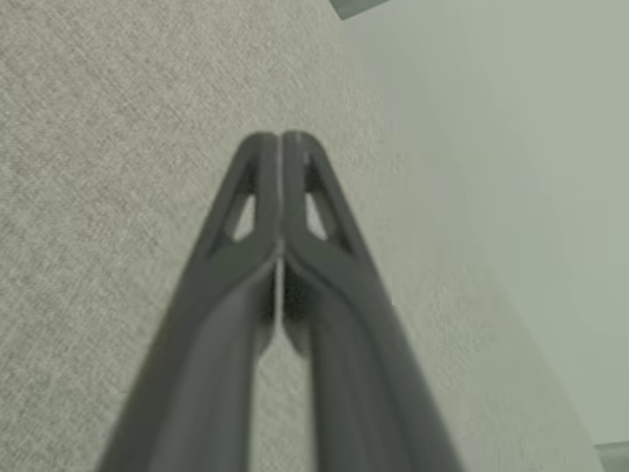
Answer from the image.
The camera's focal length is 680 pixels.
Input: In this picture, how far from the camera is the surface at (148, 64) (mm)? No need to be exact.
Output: It's about 224 mm away.
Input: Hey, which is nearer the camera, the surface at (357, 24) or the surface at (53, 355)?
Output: The closer one is the surface at (53, 355).
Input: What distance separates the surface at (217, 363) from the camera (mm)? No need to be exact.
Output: I'd say 68 mm.
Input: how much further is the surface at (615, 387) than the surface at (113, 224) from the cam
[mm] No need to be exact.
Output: Estimated 965 mm.
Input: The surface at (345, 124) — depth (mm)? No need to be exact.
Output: I'd estimate 357 mm.
